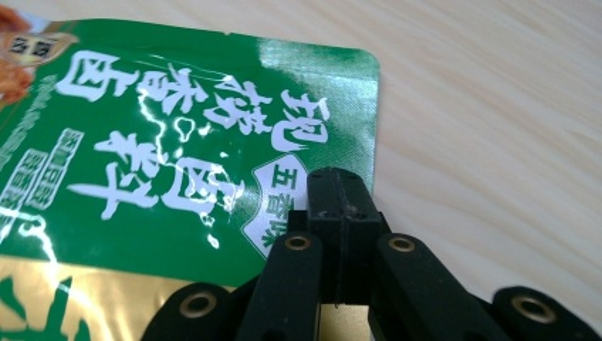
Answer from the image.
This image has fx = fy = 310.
Q1. Quick check: how far is point (58, 97) from point (135, 54) (millimetres)?
A1. 36 mm

Q2. Along the viewing direction, how far away is point (58, 97) (millimetres)?
A2. 129 mm

Q3. Point (95, 269) is how far from the camera (millimetres)?
A3. 106 mm

Q4. What's the camera depth reading for point (242, 237) (millimetres)?
A4. 108 mm

Q5. What's the range from the camera to point (359, 196) (millimetres)?
A5. 83 mm

Q6. What's the depth to point (135, 54) (millimetres)?
A6. 140 mm

Q7. Work out how far point (385, 73) is from the camera's viewpoint. [millimetres]
A7. 149 mm

